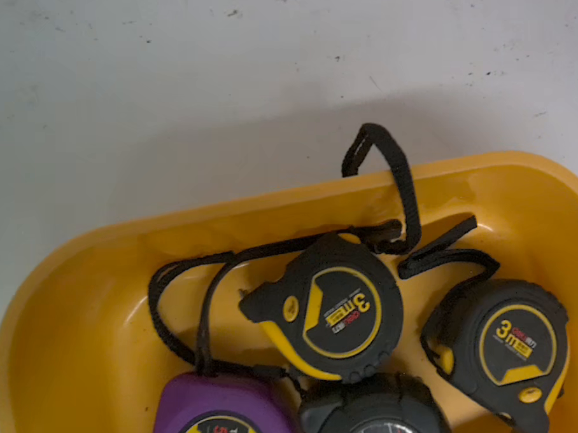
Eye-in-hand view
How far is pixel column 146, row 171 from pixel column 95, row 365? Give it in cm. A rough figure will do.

9cm

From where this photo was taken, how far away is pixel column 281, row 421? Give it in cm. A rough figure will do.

19cm

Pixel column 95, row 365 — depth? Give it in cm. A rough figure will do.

23cm

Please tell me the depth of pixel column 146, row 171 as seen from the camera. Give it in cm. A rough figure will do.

24cm

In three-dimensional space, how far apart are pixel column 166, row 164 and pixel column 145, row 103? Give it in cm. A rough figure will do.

3cm

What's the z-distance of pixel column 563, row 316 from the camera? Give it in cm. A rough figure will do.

18cm

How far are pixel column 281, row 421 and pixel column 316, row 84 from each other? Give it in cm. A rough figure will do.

16cm

